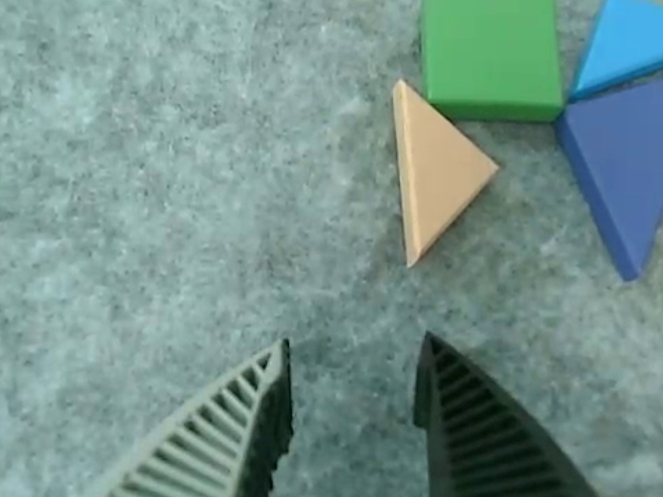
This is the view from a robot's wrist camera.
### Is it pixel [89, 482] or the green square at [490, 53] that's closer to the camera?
pixel [89, 482]

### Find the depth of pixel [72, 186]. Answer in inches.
~6.2 inches

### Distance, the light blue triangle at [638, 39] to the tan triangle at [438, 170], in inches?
~2.7 inches

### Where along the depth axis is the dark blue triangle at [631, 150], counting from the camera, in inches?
~6.3 inches

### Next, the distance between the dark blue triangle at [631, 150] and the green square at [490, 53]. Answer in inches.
~1.7 inches

